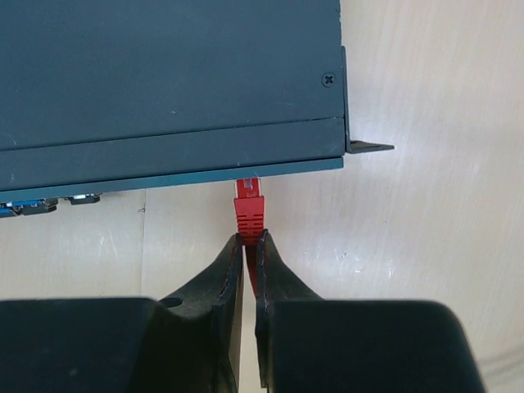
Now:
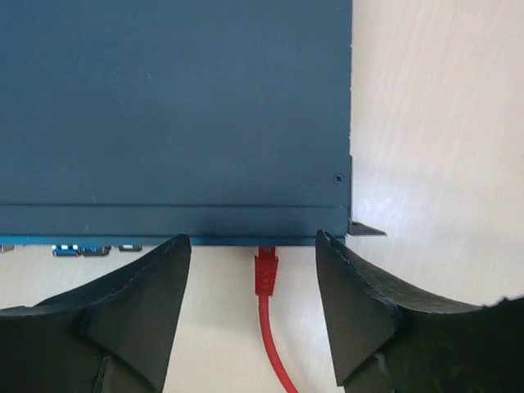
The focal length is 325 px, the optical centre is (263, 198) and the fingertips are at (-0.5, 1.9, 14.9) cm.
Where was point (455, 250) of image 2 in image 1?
[476, 162]
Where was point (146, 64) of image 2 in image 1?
out of view
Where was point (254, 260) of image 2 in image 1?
[233, 200]
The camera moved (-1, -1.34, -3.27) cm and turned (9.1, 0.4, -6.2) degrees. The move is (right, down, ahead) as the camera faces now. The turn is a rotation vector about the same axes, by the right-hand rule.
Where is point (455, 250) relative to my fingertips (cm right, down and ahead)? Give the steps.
Match in image 1: (476, 162)
Lens distortion: small
Corrected for the turn = (476, 162) rotated by (-9.1, -0.4, 6.2) degrees = (473, 237)
Parallax in x = 473 − 455 = 18 px
Pixels from centre = 473 − 263 = 210 px
Depth = (focal length × move right − pixels from centre × move ahead) ÷ parallax = (325 × (-1) − 210 × (-3.27)) ÷ 18 = (-325 − (-686.7)) ÷ 18 = 361.7 ÷ 18 = 20.1 cm
Right of the camera ≈ 12.0 cm
Down from the camera ≈ 3.3 cm
From the fingertips = (right, down, depth) − fingertips = (12.0, 3.3, 20.1) − (-0.5, 1.9, 14.9) = (12.5, 1.4, 5.2) cm
Between the fingers? no
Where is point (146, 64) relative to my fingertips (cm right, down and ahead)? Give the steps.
Match in image 1: out of view, so can't triangulate
Depth ≈ 15.7 cm
Right of the camera = (x − centre x) × depth ÷ focal length = (146 − 263) × 15.7 ÷ 325 = -5.7 cm
Down from the camera = (y − centre y) × depth ÷ focal length = (64 − 198) × 15.7 ÷ 325 = -6.5 cm
From the fingertips = (right, down, depth) − fingertips = (-5.7, -6.5, 15.7) − (-0.5, 1.9, 14.9) = (-5.2, -8.4, 0.8) cm
Between the fingers? no
